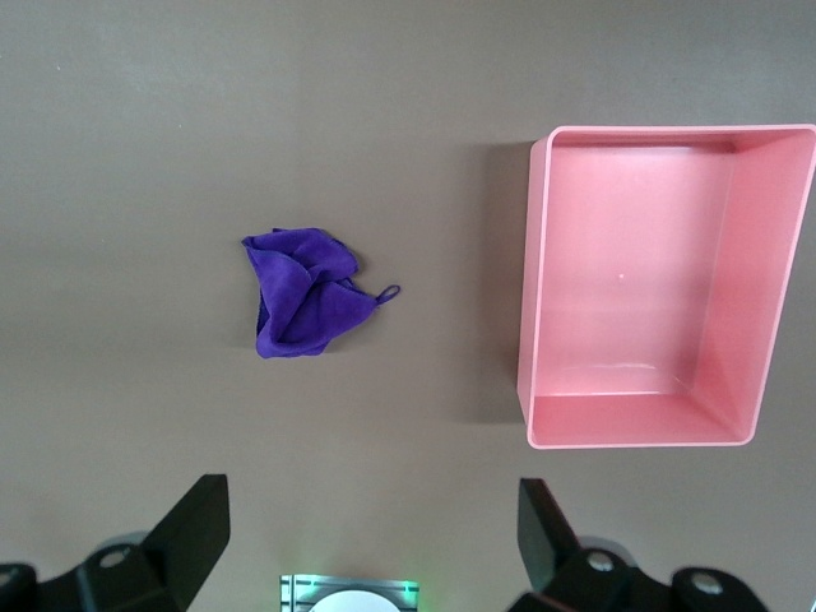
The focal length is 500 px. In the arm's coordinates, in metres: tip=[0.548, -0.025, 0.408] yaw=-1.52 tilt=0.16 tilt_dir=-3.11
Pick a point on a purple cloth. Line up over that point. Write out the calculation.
Purple cloth: at (304, 291)
Going straight down, the gripper lands at: (399, 262)
Error right in the picture ~ -0.096 m
Error up in the picture ~ -0.019 m
Picture right, in the arm's axes = (cos(yaw), sin(yaw)) = (cos(-1.52), sin(-1.52)) = (0.051, -0.999)
Picture up, in the arm's axes = (-sin(yaw), cos(yaw)) = (0.999, 0.051)
Move = error right * picture right + error up * picture up = -0.096 * (0.051, -0.999) + (-0.019) * (0.999, 0.051) = (-0.024, 0.095) m
Target = tip + move = (0.548, -0.025) + (-0.024, 0.095) = (0.524, 0.070) m
Length of the move = sqrt((-0.024)**2 + 0.095**2) = 0.098 m
Lined up already (within 0.02 m)? 0.098 >= 0.02, so no
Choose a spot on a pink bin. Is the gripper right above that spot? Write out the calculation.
Pink bin: at (529, 293)
Going straight down, the gripper lands at: (399, 262)
Error right in the picture ~ 0.139 m
Error up in the picture ~ -0.027 m
Picture right, in the arm's axes = (cos(yaw), sin(yaw)) = (cos(-1.52), sin(-1.52)) = (0.051, -0.999)
Picture up, in the arm's axes = (-sin(yaw), cos(yaw)) = (0.999, 0.051)
Move = error right * picture right + error up * picture up = 0.139 * (0.051, -0.999) + (-0.027) * (0.999, 0.051) = (-0.020, -0.140) m
Target = tip + move = (0.548, -0.025) + (-0.020, -0.140) = (0.528, -0.165) m
Length of the move = sqrt((-0.020)**2 + (-0.140)**2) = 0.141 m
Lined up (within 0.02 m)? 0.141 >= 0.02, so no
